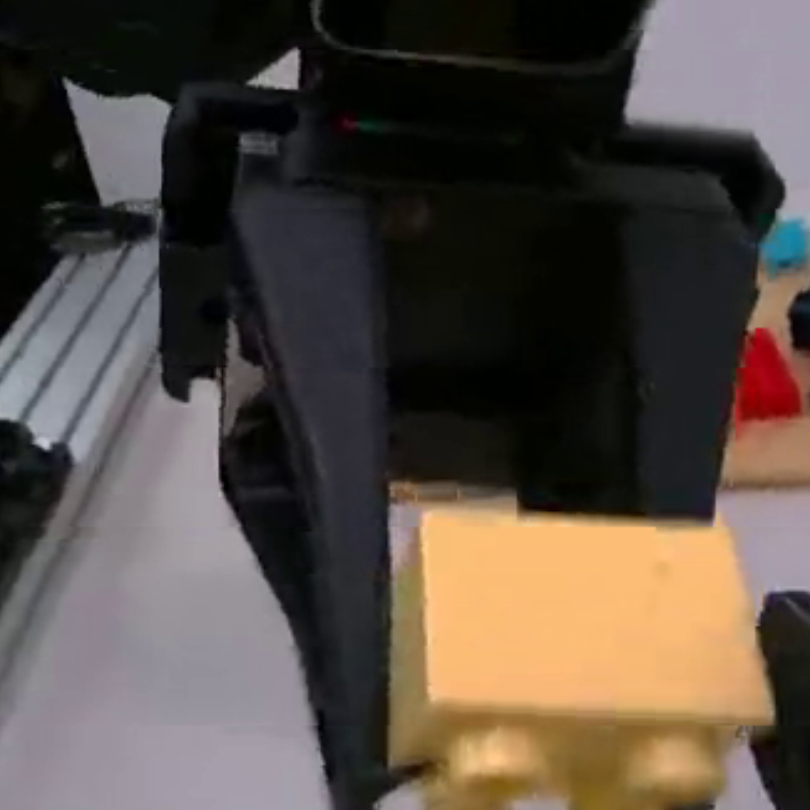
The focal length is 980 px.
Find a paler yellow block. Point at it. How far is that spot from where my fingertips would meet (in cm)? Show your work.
Where the fingertips would meet: pixel (308, 657), depth: about 9.5 cm
Paler yellow block: pixel (577, 659), depth: about 8.9 cm
Forward = object depth - fingertip depth = 8.9 - 9.5 = -0.6 cm
Right of the fingertips: about 2.5 cm
Down from the fingertips: about -0.2 cm
Total distance = sqrt(forward^2 + right^2 + down^2) = sqrt((-0.6)^2 + 2.5^2 + (-0.2)^2) = 2.6 cm
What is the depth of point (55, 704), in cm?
48.7
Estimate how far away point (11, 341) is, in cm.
77.4
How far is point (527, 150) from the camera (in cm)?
15.3
